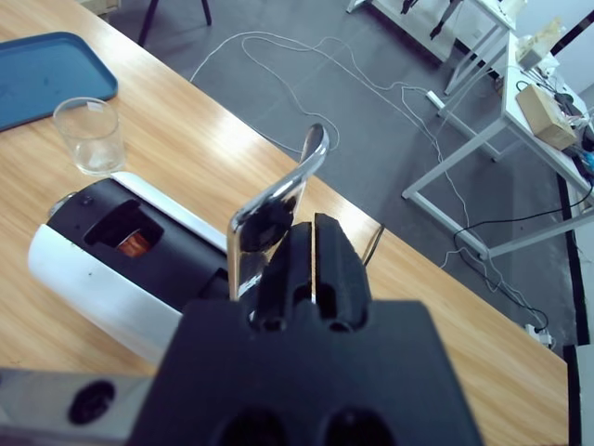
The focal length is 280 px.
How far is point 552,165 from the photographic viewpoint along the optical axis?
1.238 meters

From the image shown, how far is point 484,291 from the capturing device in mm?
1765

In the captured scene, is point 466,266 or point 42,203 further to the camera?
point 466,266

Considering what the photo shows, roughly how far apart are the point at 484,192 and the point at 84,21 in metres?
2.628

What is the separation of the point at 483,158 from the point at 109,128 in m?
2.958

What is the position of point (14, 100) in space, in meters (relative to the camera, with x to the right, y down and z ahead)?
(-0.435, -0.203, 0.391)

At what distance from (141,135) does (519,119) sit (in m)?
1.470

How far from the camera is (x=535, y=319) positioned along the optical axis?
1.863 meters

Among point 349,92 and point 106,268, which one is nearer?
point 106,268

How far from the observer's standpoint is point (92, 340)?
12.54 inches

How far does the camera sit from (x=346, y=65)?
2.264m

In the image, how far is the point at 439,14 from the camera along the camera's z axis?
9.981ft

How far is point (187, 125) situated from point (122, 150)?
14.1cm

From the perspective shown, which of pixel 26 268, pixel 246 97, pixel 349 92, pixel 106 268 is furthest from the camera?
pixel 349 92

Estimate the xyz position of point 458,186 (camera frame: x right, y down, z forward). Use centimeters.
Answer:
(122.1, -39.6, 218.2)

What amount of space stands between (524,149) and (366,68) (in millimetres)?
2128

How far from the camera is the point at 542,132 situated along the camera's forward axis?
3.831 feet

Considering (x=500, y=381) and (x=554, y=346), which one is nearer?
(x=500, y=381)

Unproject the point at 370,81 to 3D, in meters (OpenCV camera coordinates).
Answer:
(0.553, -1.299, 2.308)

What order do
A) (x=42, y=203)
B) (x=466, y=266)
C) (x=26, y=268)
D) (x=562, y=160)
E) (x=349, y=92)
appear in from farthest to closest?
(x=349, y=92) > (x=466, y=266) > (x=562, y=160) > (x=42, y=203) > (x=26, y=268)

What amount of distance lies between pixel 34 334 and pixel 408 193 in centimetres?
181.6

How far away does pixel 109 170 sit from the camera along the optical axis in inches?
15.84

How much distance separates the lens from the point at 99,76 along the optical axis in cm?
46.7
